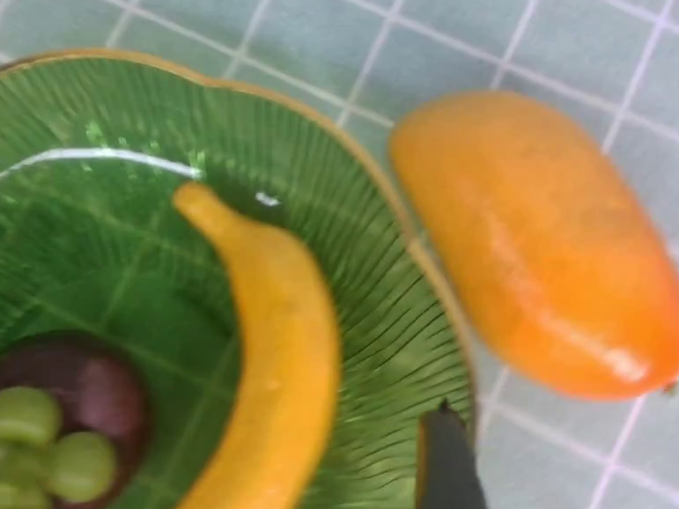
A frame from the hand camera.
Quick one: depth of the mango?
25.8 cm
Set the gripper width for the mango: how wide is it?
6.6 cm
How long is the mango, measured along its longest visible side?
11.4 cm
